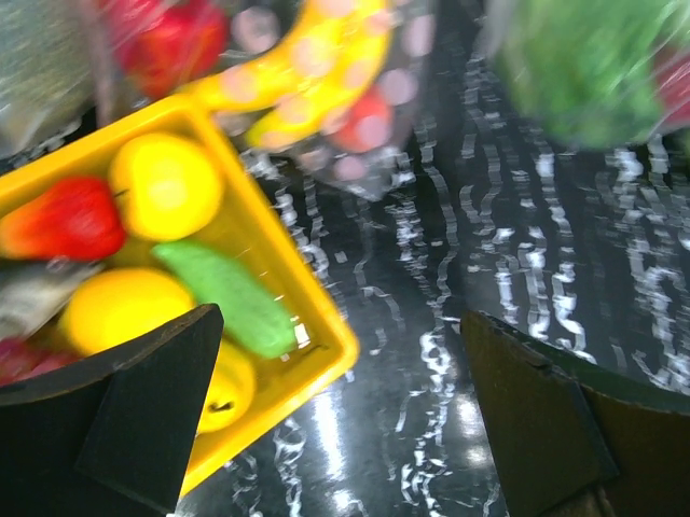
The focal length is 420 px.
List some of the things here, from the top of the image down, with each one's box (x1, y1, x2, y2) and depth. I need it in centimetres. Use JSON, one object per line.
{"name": "red toy tomato", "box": [100, 0, 230, 99], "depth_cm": 28.7}
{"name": "clear plastic bag", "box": [185, 0, 434, 200], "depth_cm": 30.4}
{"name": "clear plastic bag", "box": [0, 0, 94, 158], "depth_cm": 26.8}
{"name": "yellow toy banana", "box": [246, 0, 391, 151], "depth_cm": 29.7}
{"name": "yellow toy banana", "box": [187, 0, 349, 112], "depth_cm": 28.2}
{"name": "yellow toy fruit", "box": [185, 0, 396, 152], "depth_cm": 28.6}
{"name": "red toy tomato", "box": [329, 86, 392, 153], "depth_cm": 34.8}
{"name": "yellow plastic bin", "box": [0, 95, 358, 497], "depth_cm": 36.5}
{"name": "yellow toy fruit", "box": [109, 132, 224, 241], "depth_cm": 29.6}
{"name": "red toy strawberry", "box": [0, 177, 126, 261], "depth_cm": 28.2}
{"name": "green toy cucumber", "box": [152, 240, 295, 359], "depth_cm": 32.5}
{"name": "yellow toy fruit", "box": [59, 267, 196, 355], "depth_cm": 28.6}
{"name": "dark red toy food", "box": [0, 338, 80, 387], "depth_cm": 27.4}
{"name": "yellow toy fruit", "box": [197, 340, 257, 434], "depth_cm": 28.4}

